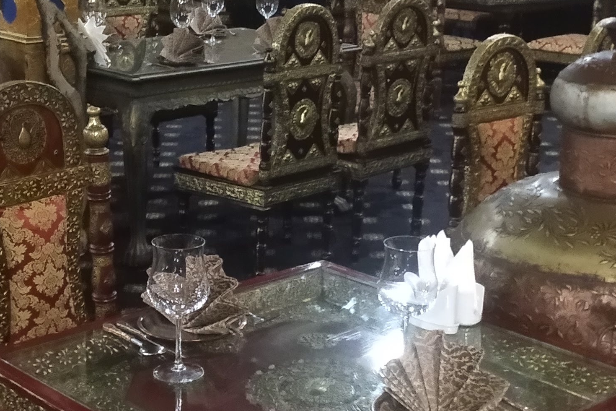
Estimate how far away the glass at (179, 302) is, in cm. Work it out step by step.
Edge pixels: (182, 234), (168, 383)
True size: about 23.7 cm
Size in the image = sqrt((182 - 168)^2 + (383 - 234)^2) = 150 px
Focal length: about 1170 px
Depth = focal length * true size / size in the image = 1170 * 23.7 / 150 = 184.9 cm
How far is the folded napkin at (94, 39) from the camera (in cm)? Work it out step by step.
Edge pixels: (94, 11), (104, 67)
True size: about 22.4 cm
Size in the image = sqrt((104 - 94)^2 + (67 - 11)^2) = 57 px
Depth = focal length * true size / size in the image = 1170 * 22.4 / 57 = 459.8 cm
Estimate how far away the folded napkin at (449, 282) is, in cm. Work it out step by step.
Edge pixels: (444, 232), (444, 332)
True size: about 17.9 cm
Size in the image = 332 - 232 = 100 px
Depth = focal length * true size / size in the image = 1170 * 17.9 / 100 = 209.4 cm
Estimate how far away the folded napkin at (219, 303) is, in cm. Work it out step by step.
Edge pixels: (216, 254), (216, 336)
True size: about 13.8 cm
Size in the image = 336 - 254 = 82 px
Depth = focal length * true size / size in the image = 1170 * 13.8 / 82 = 196.9 cm
